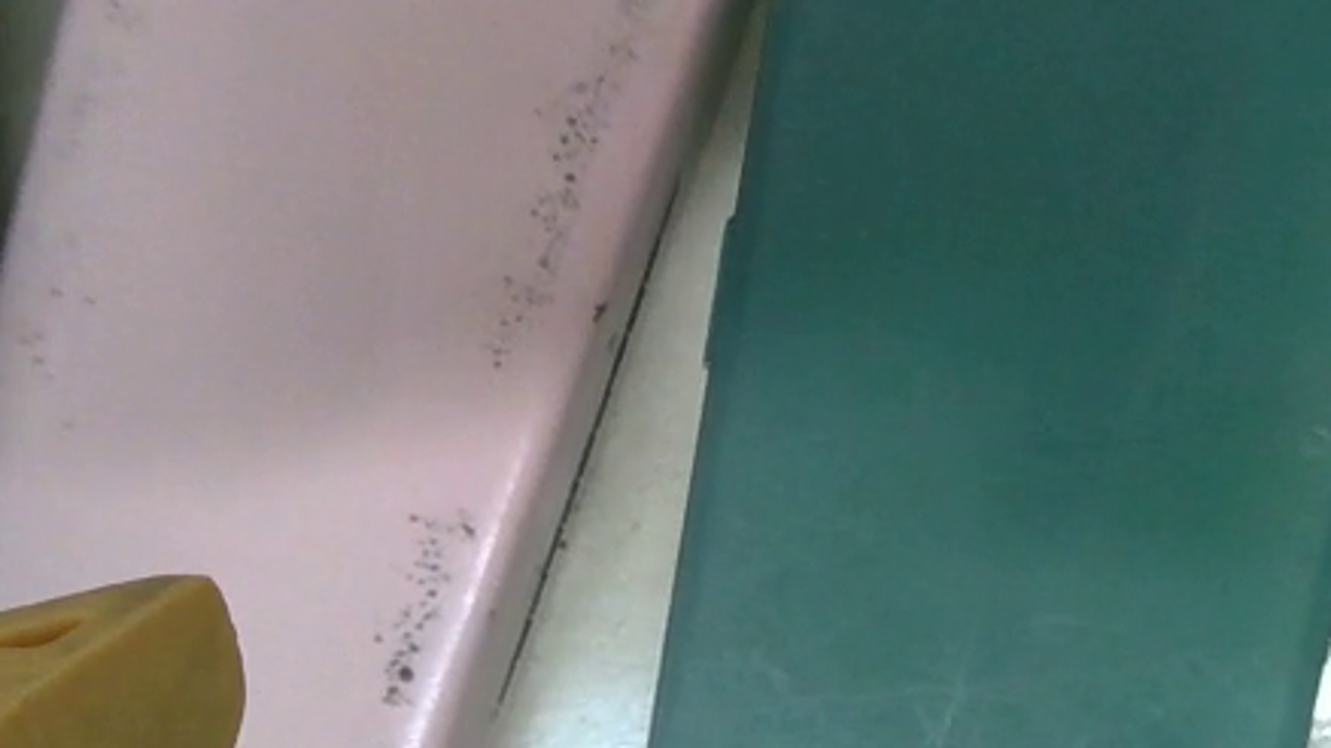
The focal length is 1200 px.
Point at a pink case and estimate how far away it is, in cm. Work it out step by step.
Location: (347, 217)
Edge pixels: (15, 201), (608, 381)
Span in pixels = sqrt((608 - 15)^2 + (381 - 201)^2) = 620 px
Physical span: about 7.0 cm
Depth = focal length * physical span / span in pixels = 1200 * 7.0 / 620 = 13.5 cm
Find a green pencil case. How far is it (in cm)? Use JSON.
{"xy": [1104, 183], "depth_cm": 11.9}
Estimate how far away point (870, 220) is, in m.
0.122
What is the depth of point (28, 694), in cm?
7.3
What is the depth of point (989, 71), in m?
0.119
